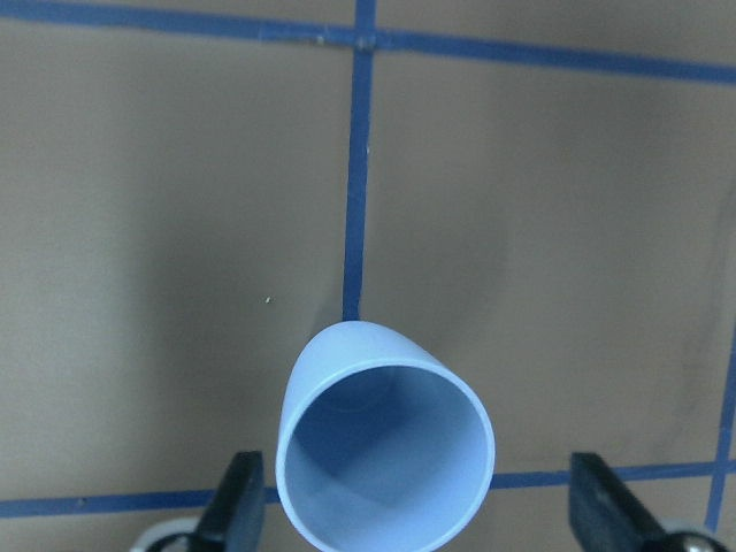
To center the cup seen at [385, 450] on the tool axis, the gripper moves 0.01 m left and 0.04 m down.
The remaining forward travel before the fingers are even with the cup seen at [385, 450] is 0.10 m.
